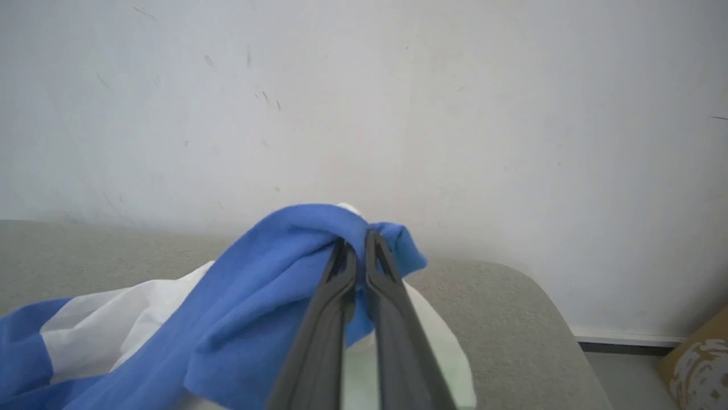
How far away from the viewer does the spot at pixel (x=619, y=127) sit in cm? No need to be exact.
About 37 cm.

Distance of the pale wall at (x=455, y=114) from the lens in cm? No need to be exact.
About 39 cm.

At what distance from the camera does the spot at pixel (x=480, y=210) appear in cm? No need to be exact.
About 47 cm.

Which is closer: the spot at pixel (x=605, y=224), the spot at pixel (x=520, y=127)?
The spot at pixel (x=520, y=127).

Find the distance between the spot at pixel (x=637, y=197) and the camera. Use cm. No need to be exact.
About 43 cm.

